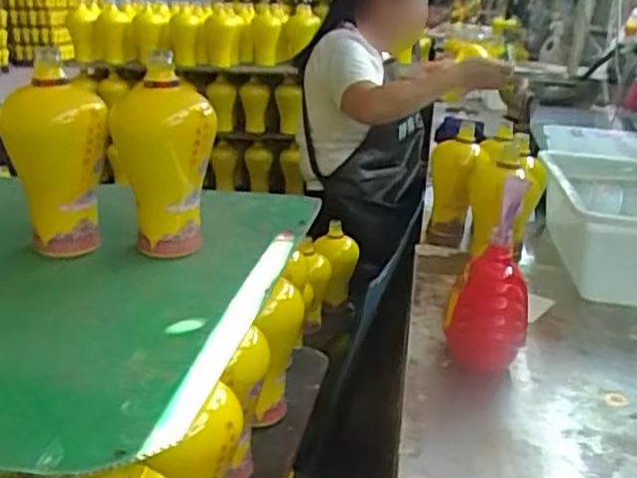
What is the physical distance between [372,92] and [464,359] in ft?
2.223

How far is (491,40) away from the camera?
234.6 cm

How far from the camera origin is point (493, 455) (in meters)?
0.739

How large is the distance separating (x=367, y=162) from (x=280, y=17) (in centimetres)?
39.5

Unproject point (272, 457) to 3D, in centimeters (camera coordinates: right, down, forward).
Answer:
(-5.3, 24.9, 83.3)

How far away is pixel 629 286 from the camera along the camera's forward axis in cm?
113.8

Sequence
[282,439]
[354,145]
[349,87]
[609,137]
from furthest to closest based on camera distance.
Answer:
[609,137]
[354,145]
[349,87]
[282,439]

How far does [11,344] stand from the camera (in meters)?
0.599

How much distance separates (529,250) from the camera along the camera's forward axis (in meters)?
1.387

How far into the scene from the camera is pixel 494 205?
119.7 centimetres

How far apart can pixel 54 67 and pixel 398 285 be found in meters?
0.828

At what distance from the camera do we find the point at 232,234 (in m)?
0.861

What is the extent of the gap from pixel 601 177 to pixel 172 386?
1131mm

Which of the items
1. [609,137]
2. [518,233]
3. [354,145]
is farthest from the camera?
[609,137]

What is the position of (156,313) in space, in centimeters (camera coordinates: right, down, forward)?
(-14.4, 6.7, 65.3)

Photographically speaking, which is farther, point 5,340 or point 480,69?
point 480,69

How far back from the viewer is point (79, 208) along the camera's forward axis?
0.726m

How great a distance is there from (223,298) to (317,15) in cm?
108.0

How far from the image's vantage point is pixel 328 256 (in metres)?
1.548

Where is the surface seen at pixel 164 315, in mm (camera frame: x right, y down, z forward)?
(-137, 68, 650)

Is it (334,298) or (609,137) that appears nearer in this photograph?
(334,298)

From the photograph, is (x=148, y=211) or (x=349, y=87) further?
(x=349, y=87)

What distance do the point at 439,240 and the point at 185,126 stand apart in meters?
0.757
